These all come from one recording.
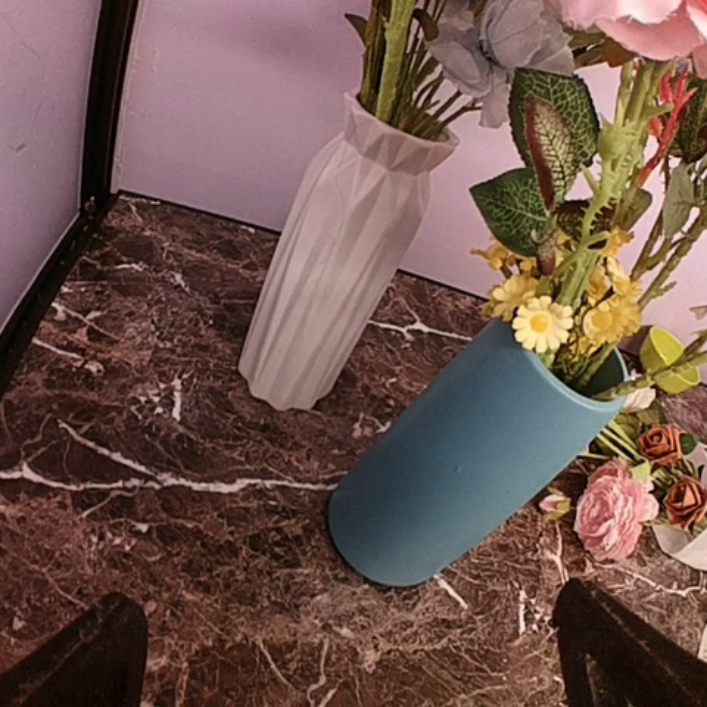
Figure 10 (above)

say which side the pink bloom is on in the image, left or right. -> right
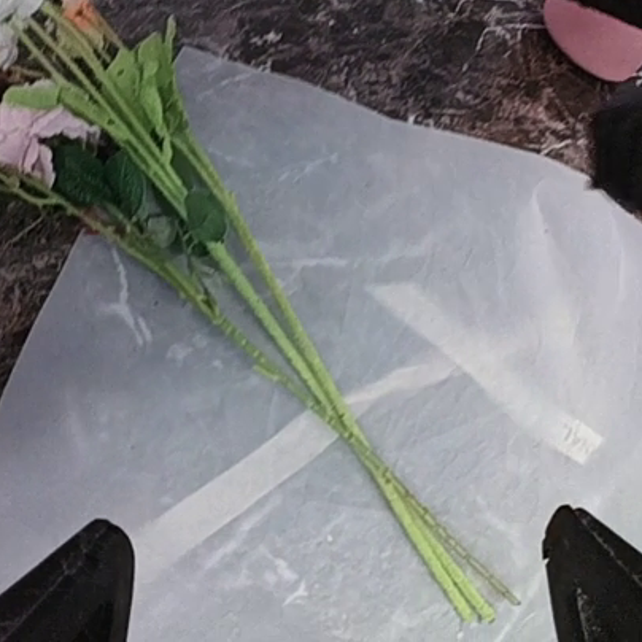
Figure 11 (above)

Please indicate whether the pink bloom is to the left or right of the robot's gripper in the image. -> left
